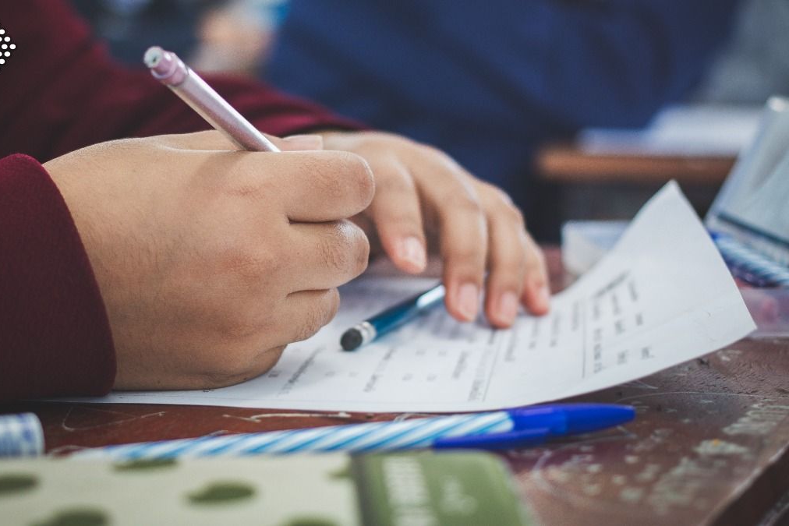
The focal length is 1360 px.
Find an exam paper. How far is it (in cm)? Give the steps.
Position in the image: (518, 361)
Endpoints: (97, 398), (733, 285)
Size in the image = √((733 - 97)² + (398 - 285)²) = 646 px
Physical size ≈ 21.9 cm
Depth = focal length × physical size / size in the image = 1360 × 21.9 / 646 = 46.1 cm
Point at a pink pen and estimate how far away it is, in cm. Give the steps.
Position in the image: (204, 100)
Endpoints: (146, 51), (278, 150)
Size in the image = √((278 - 146)² + (150 - 51)²) = 165 px
Physical size ≈ 4.9 cm
Depth = focal length × physical size / size in the image = 1360 × 4.9 / 165 = 40.4 cm
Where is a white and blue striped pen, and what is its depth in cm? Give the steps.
Position in the image: (390, 436)
Endpoints: (76, 455), (633, 413)
Size in the image = √((633 - 76)² + (455 - 413)²) = 559 px
Physical size ≈ 14.8 cm
Depth = focal length × physical size / size in the image = 1360 × 14.8 / 559 = 36.0 cm
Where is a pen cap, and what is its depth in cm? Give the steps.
Position in the image: (572, 418)
Endpoints: (512, 418), (635, 414)
Size in the image = √((635 - 512)² + (418 - 414)²) = 123 px
Physical size ≈ 3.4 cm
Depth = focal length × physical size / size in the image = 1360 × 3.4 / 123 = 37.6 cm
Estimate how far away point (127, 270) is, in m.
0.41
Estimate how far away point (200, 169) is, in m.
0.42
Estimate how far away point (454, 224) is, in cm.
54.4
